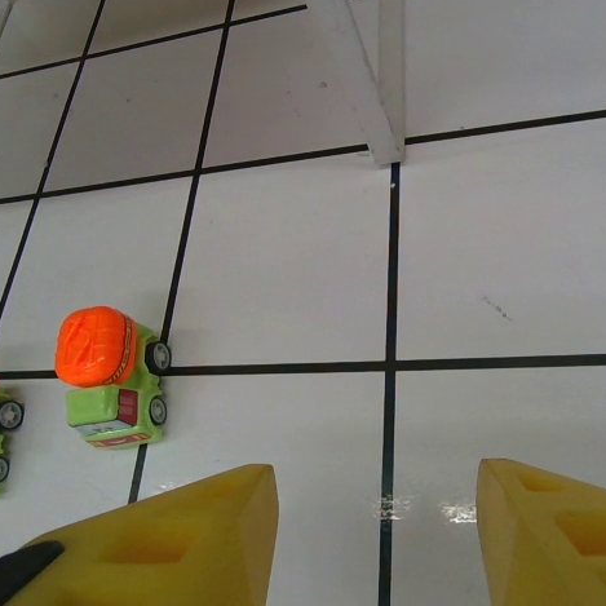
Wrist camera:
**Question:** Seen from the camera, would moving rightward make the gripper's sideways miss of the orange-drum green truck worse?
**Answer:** yes

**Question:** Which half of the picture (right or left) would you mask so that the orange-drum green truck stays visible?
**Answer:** right

